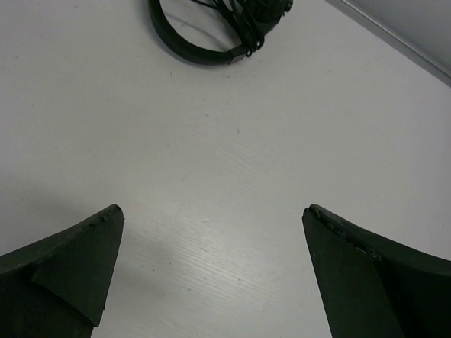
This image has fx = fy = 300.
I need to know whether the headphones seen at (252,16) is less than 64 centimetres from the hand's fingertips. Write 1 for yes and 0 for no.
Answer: 1
